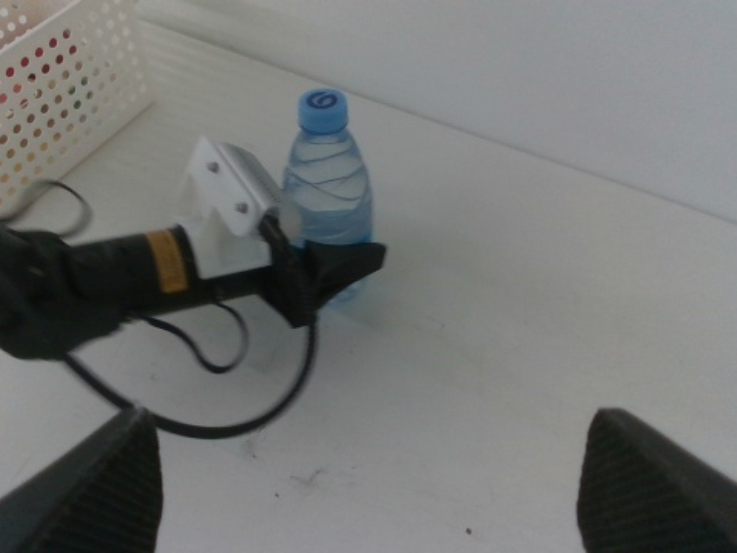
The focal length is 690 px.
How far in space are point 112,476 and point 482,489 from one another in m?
0.400

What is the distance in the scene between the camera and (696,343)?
52.7 cm

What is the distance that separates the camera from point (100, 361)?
52.7 cm

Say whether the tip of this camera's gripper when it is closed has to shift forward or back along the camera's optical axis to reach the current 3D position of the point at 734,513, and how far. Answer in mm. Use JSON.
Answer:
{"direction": "back", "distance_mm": 34}

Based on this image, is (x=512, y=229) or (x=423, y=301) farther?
(x=512, y=229)

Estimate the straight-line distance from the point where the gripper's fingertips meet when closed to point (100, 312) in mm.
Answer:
322

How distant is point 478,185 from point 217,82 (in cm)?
31.0

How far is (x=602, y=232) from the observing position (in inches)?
23.58

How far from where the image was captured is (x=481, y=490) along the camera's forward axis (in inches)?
18.19

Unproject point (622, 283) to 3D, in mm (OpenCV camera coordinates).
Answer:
(201, 5, 564)

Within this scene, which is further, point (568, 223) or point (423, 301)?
point (568, 223)

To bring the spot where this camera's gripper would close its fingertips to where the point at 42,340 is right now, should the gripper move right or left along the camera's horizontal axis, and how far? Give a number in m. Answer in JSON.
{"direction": "left", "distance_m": 0.182}

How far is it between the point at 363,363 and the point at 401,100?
31.8cm

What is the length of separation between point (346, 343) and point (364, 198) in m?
0.129

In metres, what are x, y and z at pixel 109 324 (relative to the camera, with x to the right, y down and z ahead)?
(-0.155, 0.029, 0.409)

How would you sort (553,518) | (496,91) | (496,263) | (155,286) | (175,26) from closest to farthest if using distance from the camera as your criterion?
(155,286)
(553,518)
(496,263)
(496,91)
(175,26)

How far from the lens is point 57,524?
0.079 metres

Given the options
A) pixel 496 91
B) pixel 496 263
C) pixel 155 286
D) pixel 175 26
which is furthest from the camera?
pixel 175 26

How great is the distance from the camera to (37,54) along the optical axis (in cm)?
55.5

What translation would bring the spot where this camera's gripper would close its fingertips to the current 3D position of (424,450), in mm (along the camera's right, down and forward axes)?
(38, 89, 363)

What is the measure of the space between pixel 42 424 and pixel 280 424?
173mm

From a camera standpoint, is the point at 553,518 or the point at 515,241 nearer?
the point at 553,518

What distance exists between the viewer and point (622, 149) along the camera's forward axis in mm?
619

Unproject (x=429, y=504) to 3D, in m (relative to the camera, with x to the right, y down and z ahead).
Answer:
(0.039, 0.149, 0.457)

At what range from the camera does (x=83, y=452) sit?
0.314 feet

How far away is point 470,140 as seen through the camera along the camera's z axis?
0.681m

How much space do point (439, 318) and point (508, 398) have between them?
8.5 centimetres
